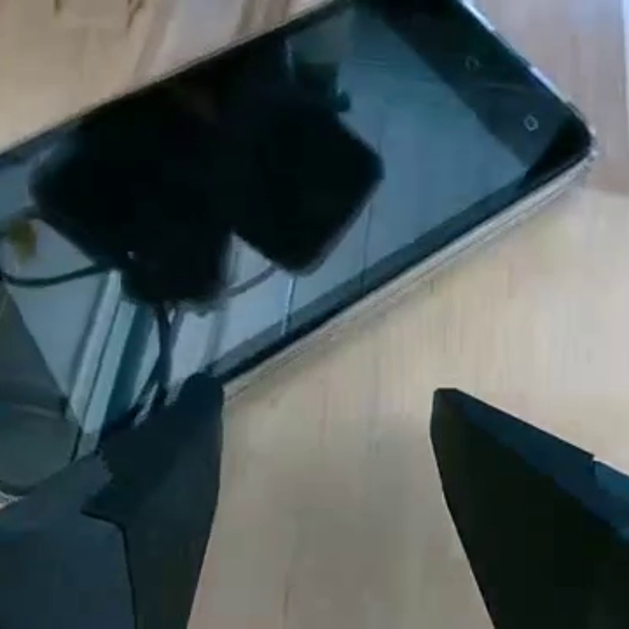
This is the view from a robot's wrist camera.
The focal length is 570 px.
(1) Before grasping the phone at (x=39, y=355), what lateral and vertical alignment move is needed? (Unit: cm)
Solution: Left: 5.9cm and up: 0.9cm.
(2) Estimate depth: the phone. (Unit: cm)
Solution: 11.5cm.
